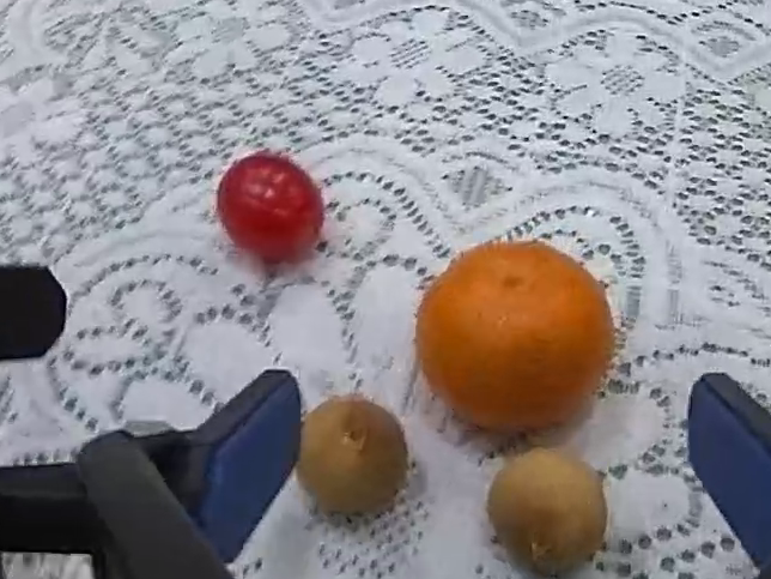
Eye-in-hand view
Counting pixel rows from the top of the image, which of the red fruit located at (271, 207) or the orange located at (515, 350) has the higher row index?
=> the orange
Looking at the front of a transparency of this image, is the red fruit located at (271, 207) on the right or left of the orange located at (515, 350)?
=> left
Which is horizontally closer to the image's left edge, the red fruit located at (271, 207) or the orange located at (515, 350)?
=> the red fruit
